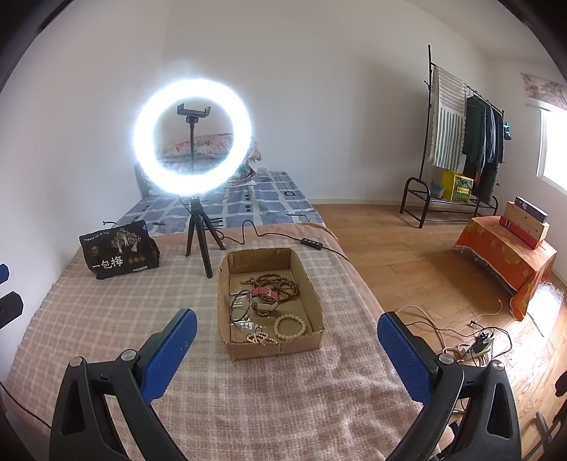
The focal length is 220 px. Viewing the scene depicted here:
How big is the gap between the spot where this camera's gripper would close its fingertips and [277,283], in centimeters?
37.0

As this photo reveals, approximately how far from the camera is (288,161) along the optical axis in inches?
68.53

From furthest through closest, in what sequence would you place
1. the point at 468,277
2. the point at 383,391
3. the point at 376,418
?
the point at 468,277 → the point at 383,391 → the point at 376,418

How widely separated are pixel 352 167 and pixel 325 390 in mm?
1901

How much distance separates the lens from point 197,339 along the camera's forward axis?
14.30 inches

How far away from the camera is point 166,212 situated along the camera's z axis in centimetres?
94.0

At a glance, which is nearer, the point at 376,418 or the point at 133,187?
the point at 376,418

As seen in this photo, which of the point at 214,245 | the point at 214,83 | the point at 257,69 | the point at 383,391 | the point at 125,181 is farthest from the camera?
the point at 257,69

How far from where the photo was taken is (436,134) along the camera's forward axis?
133.0cm

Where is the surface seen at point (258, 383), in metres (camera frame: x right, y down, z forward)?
(-0.043, 0.221, 0.299)

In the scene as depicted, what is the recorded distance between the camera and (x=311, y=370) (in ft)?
1.057

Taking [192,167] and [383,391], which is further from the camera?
[192,167]

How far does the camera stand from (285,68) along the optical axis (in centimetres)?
131.0

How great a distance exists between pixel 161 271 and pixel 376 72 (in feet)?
7.153

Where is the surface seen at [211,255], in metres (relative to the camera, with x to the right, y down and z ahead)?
(-0.216, 0.027, 0.616)

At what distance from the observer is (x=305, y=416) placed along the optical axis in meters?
0.250

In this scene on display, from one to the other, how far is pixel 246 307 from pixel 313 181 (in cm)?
162.4

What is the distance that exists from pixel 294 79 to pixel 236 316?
176.6 centimetres

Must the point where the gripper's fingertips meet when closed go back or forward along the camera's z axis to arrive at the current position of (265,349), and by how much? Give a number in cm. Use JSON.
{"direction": "forward", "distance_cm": 18.8}

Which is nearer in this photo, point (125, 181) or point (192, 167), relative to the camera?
point (192, 167)

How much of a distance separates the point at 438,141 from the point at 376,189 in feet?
2.655

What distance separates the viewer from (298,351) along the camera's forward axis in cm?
34.4

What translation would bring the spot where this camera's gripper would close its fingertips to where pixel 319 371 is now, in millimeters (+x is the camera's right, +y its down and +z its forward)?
(58, 173, 191)

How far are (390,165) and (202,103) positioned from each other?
198.4 centimetres

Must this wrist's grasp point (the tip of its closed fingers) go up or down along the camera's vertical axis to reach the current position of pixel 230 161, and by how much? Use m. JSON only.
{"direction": "up", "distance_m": 0.228}

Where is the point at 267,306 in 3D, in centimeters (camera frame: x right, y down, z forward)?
(-3.6, 12.3, 43.2)

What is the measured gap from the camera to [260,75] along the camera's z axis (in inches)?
51.89
